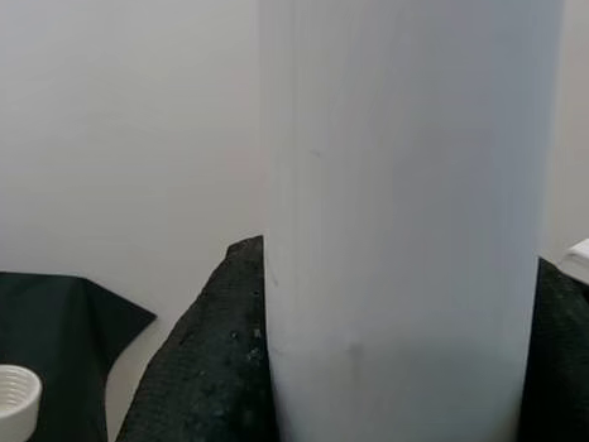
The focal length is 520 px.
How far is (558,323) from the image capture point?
6.3 centimetres

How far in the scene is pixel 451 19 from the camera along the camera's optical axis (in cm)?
5.2

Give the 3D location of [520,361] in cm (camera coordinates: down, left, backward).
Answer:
(1.7, -2.8, -6.1)

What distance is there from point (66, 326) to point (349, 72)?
0.63 metres

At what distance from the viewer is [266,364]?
64 millimetres

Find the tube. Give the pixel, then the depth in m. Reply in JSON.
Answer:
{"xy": [412, 221], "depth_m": 0.054}

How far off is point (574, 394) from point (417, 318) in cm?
2.1

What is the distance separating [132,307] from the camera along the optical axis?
69.6cm

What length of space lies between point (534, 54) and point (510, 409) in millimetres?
42

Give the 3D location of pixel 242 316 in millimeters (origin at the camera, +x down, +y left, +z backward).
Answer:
(12, 7, -67)

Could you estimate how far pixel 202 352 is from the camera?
0.06m

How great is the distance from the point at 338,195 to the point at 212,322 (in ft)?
0.08

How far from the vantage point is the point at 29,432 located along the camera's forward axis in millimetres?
450

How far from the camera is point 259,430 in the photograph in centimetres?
6.1

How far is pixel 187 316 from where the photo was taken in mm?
71
